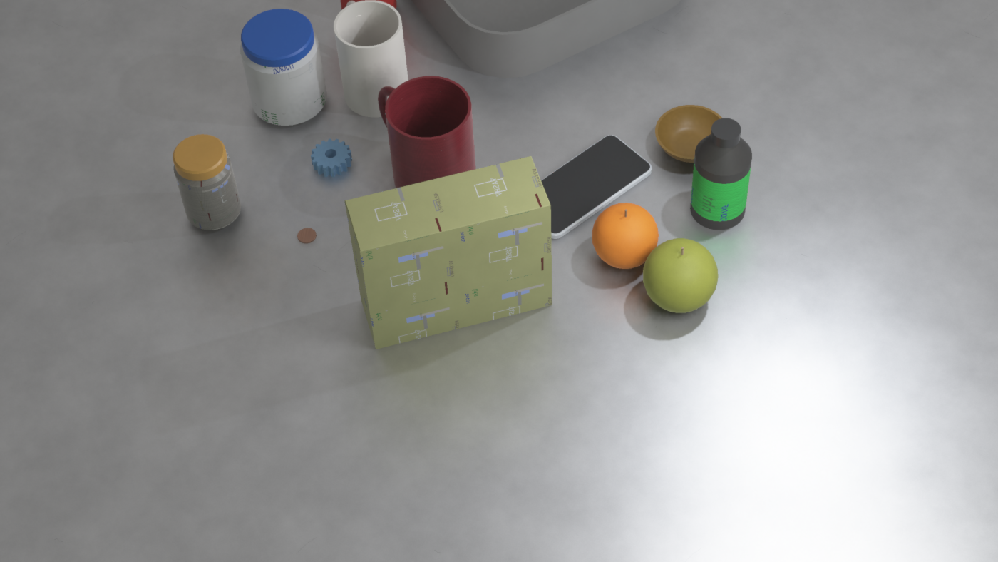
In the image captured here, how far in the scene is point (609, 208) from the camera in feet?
5.764

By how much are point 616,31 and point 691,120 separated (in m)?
0.167

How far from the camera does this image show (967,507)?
5.240 ft

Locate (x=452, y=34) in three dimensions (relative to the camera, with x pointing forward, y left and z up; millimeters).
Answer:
(1962, 54, 285)

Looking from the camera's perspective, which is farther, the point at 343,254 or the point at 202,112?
the point at 202,112

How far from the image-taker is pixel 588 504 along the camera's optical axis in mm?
1613

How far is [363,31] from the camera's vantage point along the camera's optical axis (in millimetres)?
1912

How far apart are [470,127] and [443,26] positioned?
23.5 centimetres

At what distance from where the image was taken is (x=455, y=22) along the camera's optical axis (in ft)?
6.344

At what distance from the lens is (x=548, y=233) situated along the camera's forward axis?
65.33 inches

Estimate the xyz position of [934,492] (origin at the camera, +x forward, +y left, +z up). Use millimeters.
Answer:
(1608, -413, -201)

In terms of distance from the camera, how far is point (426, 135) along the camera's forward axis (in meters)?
1.875

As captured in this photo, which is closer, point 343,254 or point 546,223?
point 546,223

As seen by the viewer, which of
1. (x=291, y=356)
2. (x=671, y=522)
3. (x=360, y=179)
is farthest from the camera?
(x=360, y=179)

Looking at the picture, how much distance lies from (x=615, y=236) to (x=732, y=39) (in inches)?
14.64

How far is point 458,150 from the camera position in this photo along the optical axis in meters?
1.783

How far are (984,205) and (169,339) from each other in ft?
2.870
